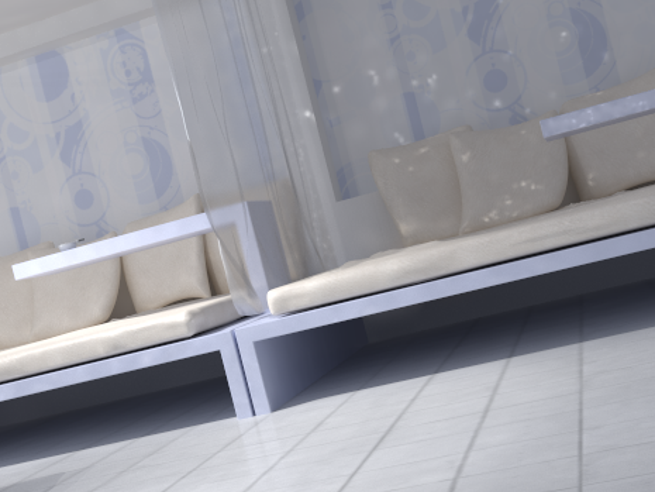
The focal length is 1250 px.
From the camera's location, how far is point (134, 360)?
13.9 feet

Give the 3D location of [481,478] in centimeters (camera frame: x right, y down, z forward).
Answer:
(28, 43, 232)

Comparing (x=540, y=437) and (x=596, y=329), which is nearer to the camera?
(x=540, y=437)

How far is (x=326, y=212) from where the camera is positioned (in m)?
6.15

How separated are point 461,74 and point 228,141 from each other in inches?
72.9

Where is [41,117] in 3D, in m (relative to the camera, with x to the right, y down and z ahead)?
(-1.53, -0.69, 6.63)

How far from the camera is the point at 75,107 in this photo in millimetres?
6595

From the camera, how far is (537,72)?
6139 millimetres

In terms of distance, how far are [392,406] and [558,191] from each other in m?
2.33

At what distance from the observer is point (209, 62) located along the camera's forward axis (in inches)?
187

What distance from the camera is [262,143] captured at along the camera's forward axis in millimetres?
5315

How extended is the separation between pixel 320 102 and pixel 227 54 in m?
1.44

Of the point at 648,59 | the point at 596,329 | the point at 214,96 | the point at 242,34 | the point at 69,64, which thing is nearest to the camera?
the point at 596,329

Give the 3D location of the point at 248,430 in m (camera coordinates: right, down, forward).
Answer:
(-0.24, 0.57, 3.82)

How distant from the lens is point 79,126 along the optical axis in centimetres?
660

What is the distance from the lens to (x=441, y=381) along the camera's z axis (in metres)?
3.91

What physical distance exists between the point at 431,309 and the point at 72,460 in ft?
7.84

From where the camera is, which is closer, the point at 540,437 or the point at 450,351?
the point at 540,437

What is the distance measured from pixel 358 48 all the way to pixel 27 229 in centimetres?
201

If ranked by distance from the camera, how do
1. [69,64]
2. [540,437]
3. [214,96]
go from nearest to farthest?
[540,437], [214,96], [69,64]

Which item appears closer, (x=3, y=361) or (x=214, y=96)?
(x=3, y=361)

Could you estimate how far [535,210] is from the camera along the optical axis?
18.6ft

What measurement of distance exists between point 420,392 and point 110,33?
3482mm
